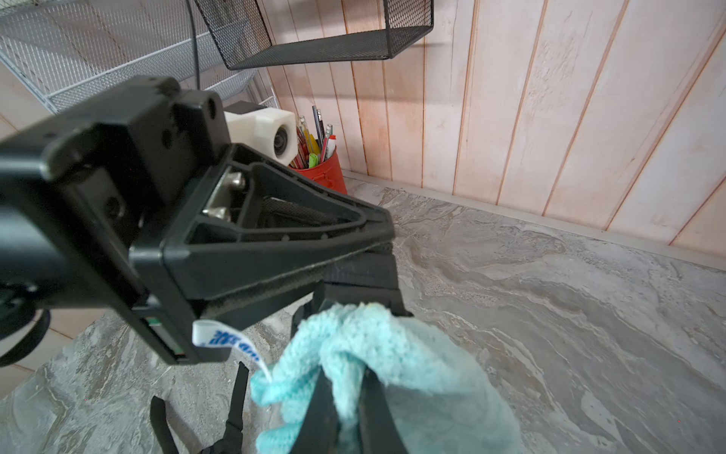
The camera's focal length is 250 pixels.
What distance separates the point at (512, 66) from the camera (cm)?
approximately 34 cm
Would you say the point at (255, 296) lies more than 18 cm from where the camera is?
no
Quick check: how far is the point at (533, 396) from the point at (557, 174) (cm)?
approximately 29 cm
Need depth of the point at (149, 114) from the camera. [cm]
approximately 8 cm
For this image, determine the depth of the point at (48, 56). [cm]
approximately 39 cm
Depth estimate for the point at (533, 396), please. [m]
approximately 0.26 m
